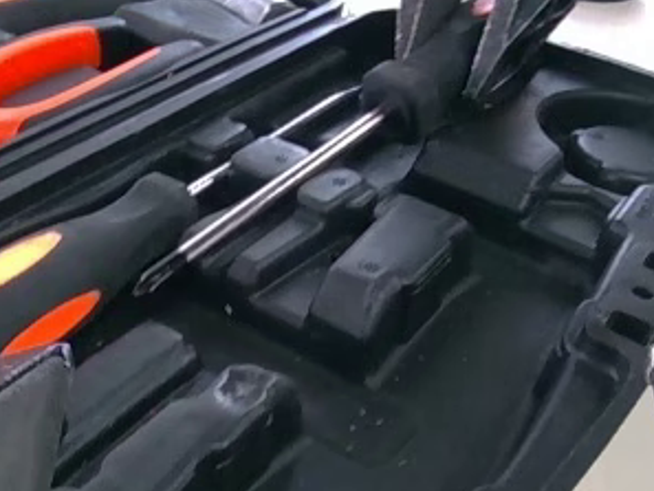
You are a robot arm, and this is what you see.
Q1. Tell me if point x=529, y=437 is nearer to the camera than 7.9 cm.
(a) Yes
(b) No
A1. (b)

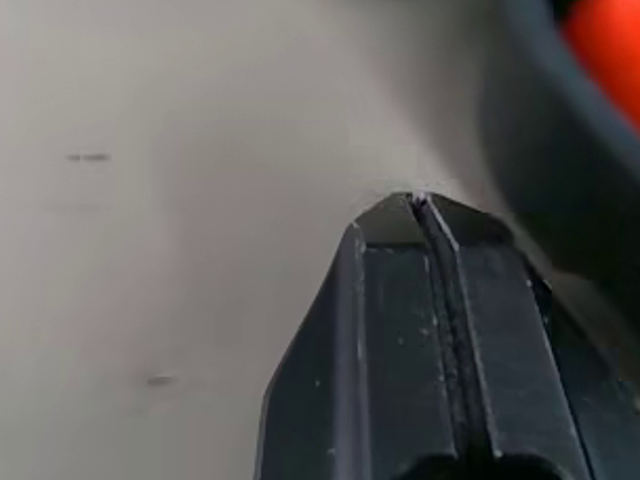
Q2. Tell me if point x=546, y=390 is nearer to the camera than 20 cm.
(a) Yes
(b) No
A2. (a)

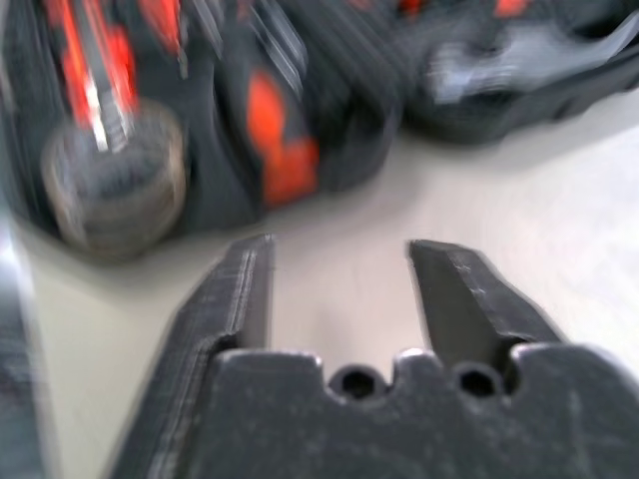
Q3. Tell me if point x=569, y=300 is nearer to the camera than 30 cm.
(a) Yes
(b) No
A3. (a)

